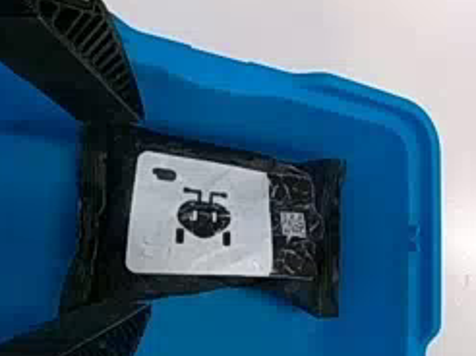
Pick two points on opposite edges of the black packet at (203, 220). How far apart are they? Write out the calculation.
Physical size ≈ 13.2 cm
Edges: (79, 216), (340, 226)
Size in pixels = √((340 − 79)² + (226 − 216)²) = 261 px
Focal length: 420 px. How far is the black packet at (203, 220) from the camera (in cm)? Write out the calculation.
Distance = focal length × physical size ÷ size in pixels = 420 × 13.2 ÷ 261 = 21.2 cm
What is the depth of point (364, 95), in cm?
20.0
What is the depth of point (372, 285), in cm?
23.2
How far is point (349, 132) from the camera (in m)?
0.222
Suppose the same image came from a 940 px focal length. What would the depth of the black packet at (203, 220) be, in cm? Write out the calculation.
Distance = focal length × physical size ÷ size in pixels = 940 × 13.2 ÷ 261 = 47.5 cm
